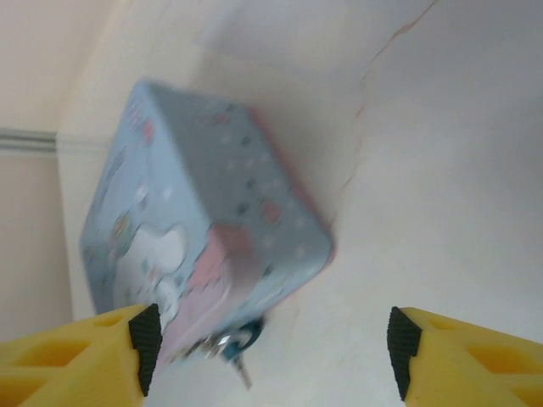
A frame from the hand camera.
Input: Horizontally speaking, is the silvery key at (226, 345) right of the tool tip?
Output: no
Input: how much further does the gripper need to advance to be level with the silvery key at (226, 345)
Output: It's 0.074 m.
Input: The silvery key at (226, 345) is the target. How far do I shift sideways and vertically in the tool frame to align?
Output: It's 0.029 m left and 0.098 m down.
